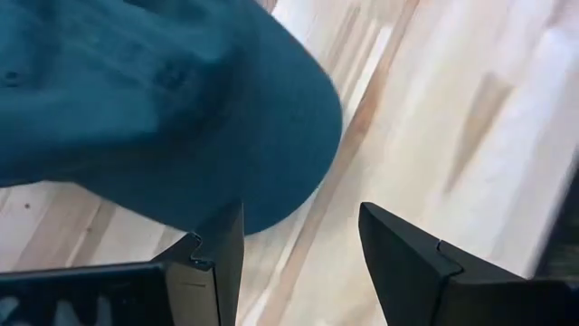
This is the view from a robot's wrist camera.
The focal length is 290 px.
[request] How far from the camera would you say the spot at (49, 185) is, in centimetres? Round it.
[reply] 19
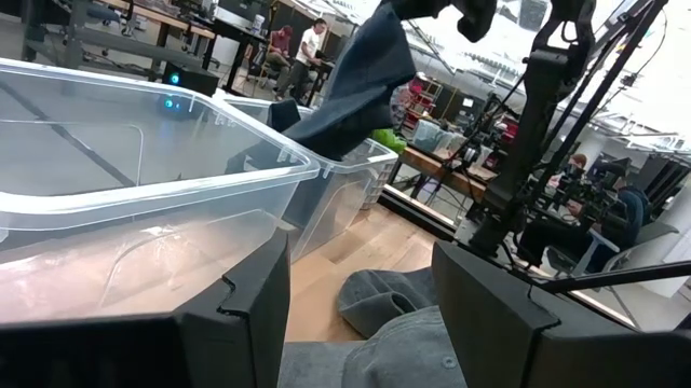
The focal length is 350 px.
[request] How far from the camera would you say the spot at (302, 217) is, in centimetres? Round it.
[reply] 41
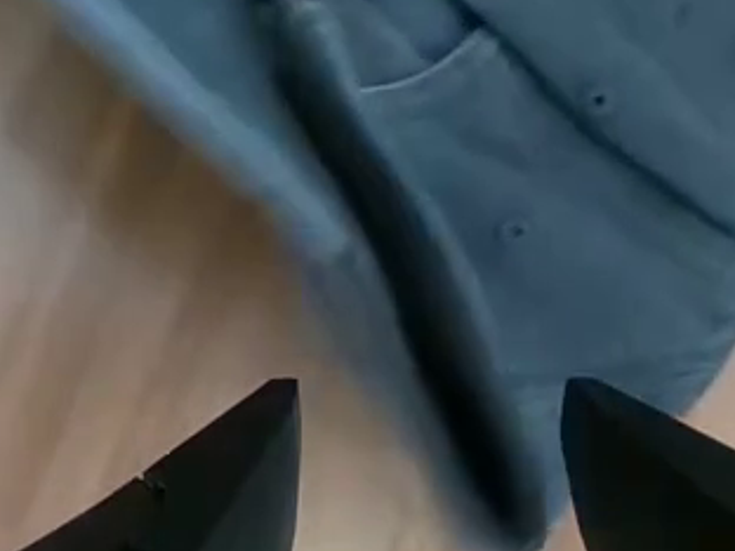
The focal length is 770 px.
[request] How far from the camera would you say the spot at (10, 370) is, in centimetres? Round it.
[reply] 14
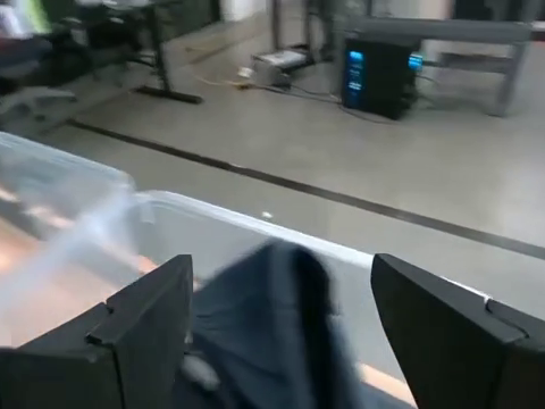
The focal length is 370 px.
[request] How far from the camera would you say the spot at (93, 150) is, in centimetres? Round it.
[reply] 248
